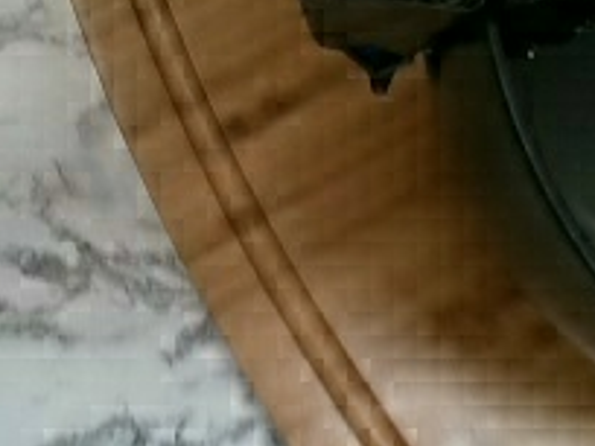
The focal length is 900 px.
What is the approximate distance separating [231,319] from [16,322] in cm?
6.2

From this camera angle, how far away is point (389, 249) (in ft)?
0.772

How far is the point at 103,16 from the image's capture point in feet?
0.791

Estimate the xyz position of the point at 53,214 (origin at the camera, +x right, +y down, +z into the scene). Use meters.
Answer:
(-0.068, -0.002, 0.250)

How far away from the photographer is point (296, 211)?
0.236 meters

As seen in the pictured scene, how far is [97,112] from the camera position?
0.256 metres

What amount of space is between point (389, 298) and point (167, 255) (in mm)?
63

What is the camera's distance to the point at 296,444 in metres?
0.226

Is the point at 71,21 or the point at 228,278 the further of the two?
the point at 71,21

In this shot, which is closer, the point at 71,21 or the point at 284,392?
the point at 284,392

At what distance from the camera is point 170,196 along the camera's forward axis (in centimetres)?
23.5

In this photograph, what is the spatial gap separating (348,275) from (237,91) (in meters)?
0.057

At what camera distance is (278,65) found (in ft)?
0.793

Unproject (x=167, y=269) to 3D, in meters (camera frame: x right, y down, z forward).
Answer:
(-0.036, 0.013, 0.249)

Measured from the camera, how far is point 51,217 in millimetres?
250

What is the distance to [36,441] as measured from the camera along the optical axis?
239 mm

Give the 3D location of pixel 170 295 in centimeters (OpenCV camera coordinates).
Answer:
(-3.5, 2.0, 24.8)

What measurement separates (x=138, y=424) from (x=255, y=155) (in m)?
0.079

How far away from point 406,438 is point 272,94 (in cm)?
9.6

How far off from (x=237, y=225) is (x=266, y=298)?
2.1 cm
